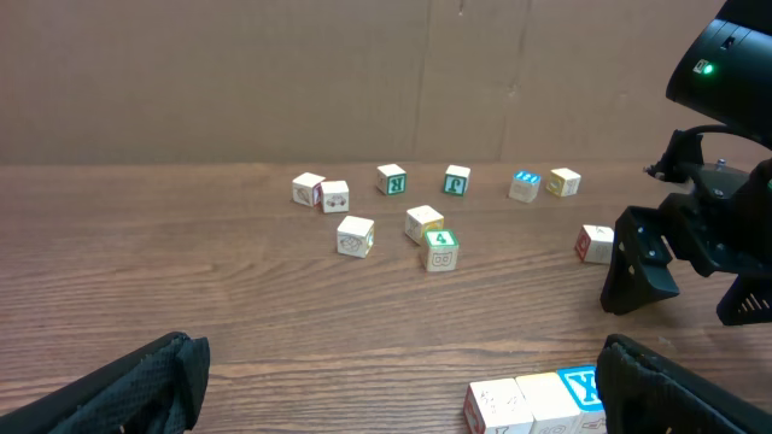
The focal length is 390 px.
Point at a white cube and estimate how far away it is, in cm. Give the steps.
Location: (497, 414)
Endpoints: (465, 406), (526, 406)
Size in the image = 526 − 465 = 61 px
Actual size ≈ 3.7 cm
Distance = focal length × actual size ÷ size in the image = 390 × 3.7 ÷ 61 = 23.7 cm
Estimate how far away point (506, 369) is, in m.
0.29
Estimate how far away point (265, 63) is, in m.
0.55
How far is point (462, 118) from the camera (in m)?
0.62
